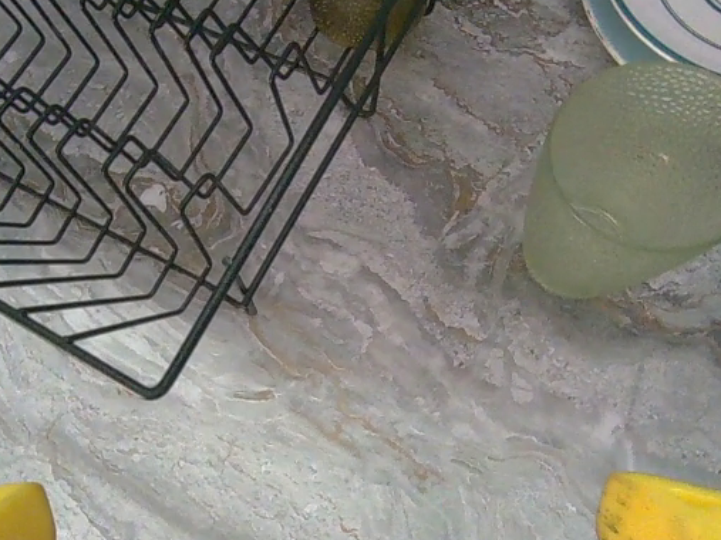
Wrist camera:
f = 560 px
- Which side of the cup do I put my fingers on to slide it farther from the gripper, right or left, in the camera view?
1: right
2: left
- 2
- With sorted(objs, key=lambda o: o.x), would the cup appear after or before a detection at the image's centre column?
1: before
2: after
- 2
